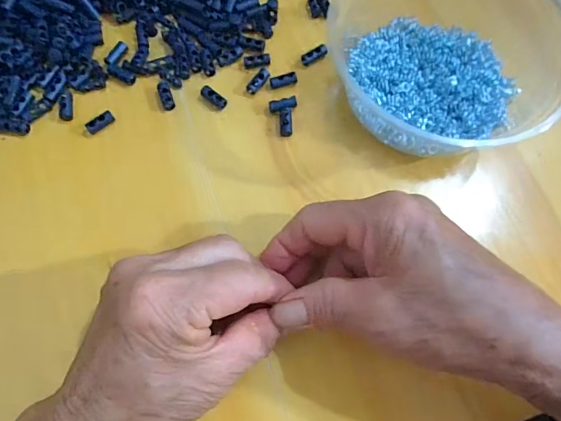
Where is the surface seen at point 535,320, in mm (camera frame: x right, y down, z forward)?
(93, 40, 145)

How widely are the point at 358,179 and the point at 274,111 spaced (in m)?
0.071

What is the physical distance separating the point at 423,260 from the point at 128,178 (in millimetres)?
179

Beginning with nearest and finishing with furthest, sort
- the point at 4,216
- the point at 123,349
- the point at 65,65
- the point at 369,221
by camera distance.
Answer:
the point at 123,349
the point at 369,221
the point at 4,216
the point at 65,65

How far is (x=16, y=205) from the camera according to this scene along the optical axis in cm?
24.0

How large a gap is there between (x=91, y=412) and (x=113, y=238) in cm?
10.5

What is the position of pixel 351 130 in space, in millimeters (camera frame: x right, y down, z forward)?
(47, -53, 262)

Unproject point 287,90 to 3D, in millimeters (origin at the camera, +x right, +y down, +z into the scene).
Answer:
(5, -82, 272)

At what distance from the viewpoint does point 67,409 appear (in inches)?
6.28

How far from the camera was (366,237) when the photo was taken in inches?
6.92

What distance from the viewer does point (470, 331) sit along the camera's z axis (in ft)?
0.488

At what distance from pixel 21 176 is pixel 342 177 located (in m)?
0.200

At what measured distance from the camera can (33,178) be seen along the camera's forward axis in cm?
24.5

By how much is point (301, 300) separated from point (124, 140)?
0.510 ft

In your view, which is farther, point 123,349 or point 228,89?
point 228,89

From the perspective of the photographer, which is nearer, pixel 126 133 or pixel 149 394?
pixel 149 394

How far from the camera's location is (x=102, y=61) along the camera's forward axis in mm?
271

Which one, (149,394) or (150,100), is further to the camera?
(150,100)

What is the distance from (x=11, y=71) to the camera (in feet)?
0.843

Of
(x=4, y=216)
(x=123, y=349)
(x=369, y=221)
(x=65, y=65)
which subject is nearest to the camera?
(x=123, y=349)

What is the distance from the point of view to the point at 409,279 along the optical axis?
16.1 centimetres

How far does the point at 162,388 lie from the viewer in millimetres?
156

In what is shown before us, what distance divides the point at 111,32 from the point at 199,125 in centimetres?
9.6
